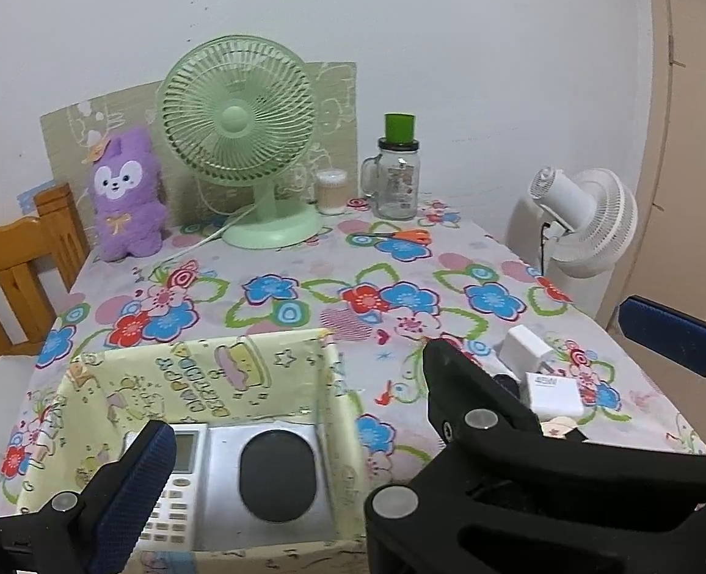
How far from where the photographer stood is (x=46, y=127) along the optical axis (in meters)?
0.461

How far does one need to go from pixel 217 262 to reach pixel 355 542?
1.540 feet

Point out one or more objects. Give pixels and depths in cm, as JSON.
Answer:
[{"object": "yellow box", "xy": [206, 385], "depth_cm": 24.9}]

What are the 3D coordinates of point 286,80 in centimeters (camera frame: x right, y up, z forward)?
(-7.5, 26.0, 41.4)

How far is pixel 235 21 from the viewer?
19.99 inches

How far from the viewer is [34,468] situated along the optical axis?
0.450 ft

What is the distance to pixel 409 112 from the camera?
0.706 meters

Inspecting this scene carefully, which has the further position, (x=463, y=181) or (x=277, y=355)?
(x=463, y=181)

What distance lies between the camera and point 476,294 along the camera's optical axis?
468 millimetres

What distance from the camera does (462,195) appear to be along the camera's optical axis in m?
0.850

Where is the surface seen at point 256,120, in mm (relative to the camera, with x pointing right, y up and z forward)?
(-114, 210, 426)

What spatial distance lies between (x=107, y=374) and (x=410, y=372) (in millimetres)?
265

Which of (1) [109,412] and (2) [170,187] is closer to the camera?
(1) [109,412]

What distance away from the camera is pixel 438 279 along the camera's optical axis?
0.495 metres

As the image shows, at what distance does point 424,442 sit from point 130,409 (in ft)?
0.785

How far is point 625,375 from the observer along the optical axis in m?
0.341

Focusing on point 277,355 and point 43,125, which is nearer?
point 277,355

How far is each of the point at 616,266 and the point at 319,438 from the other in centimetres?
138.4
